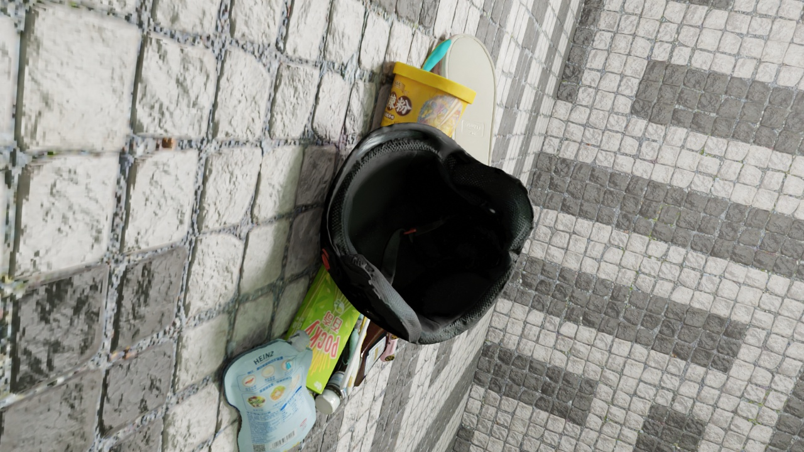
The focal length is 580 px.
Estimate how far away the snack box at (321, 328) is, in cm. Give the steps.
Edges: (321, 265), (317, 393)
Actual size ≈ 17.0 cm
Size in the image = √((321 − 317)² + (393 − 265)²) = 128 px
Depth = focal length × actual size / size in the image = 580 × 17.0 / 128 = 77.0 cm
